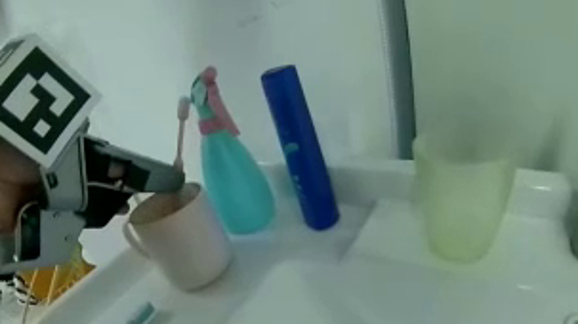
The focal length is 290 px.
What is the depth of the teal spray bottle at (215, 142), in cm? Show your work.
Physical size ≈ 18.7 cm
Edges: (190, 88), (257, 230)
Size in pixels = √((257 − 190)² + (230 − 88)²) = 157 px
Depth = focal length × physical size ÷ size in pixels = 290 × 18.7 ÷ 157 = 34.5 cm
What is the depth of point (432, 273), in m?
0.229
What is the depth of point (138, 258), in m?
0.341
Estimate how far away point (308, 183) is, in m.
0.298
